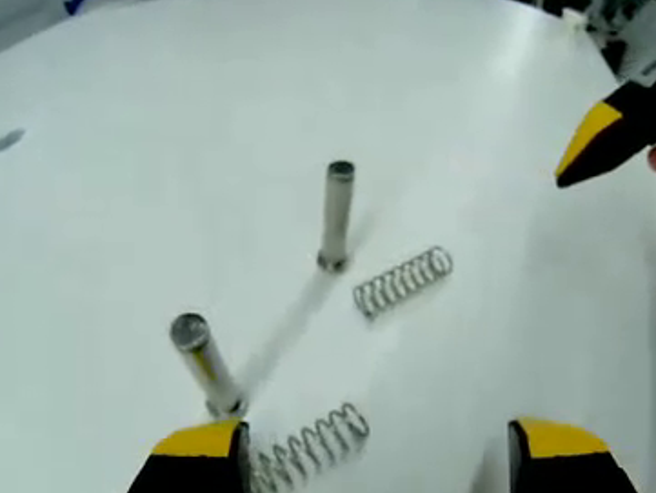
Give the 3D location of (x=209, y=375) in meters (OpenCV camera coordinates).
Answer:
(-0.036, 0.039, 0.109)

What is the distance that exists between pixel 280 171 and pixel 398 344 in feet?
0.445

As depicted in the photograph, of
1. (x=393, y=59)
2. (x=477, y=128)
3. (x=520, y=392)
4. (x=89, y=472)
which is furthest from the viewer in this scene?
(x=393, y=59)

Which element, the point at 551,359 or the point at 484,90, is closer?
the point at 551,359

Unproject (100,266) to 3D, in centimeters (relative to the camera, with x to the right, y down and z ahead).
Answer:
(-12.2, 1.1, 18.1)

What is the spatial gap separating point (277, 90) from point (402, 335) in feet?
0.847

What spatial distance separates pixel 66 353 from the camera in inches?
5.71

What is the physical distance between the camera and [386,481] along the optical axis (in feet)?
0.396

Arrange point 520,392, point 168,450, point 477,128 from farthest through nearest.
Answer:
1. point 477,128
2. point 520,392
3. point 168,450

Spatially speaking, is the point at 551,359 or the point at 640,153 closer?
the point at 551,359

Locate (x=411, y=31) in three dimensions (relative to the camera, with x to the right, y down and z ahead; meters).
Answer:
(0.122, -0.334, 0.522)

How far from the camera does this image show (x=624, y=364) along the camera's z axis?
0.495ft

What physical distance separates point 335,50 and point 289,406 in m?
0.409

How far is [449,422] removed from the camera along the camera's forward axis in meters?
0.137

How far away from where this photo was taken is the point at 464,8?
78.9 cm

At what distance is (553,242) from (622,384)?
101 mm

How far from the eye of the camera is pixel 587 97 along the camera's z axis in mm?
428

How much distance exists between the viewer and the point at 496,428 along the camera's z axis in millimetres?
134

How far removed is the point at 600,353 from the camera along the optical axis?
0.512 ft

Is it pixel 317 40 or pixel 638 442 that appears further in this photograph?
pixel 317 40

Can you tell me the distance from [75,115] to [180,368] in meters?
0.293

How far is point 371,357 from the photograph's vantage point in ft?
0.516

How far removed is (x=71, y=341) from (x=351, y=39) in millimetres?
472
